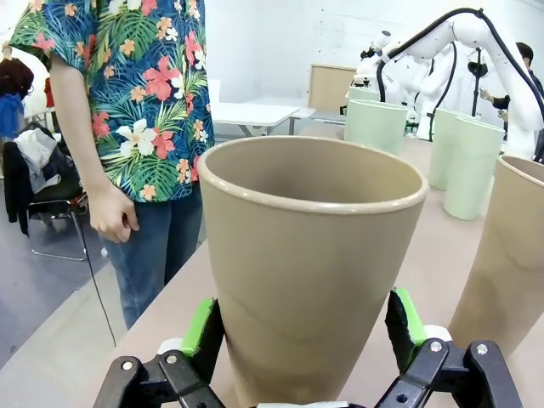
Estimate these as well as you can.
From where the camera sits, does the point at x=64, y=333 lie nearer than the tan cup seen at x=314, y=256?
A. No B. Yes
A
How much farther away does the point at x=258, y=375 sit than the point at x=375, y=235?
A. 4.0 centimeters B. 8.1 centimeters
A
Is the separation between the point at x=398, y=322 and the camera under 19 centimeters?
A. Yes B. No
A
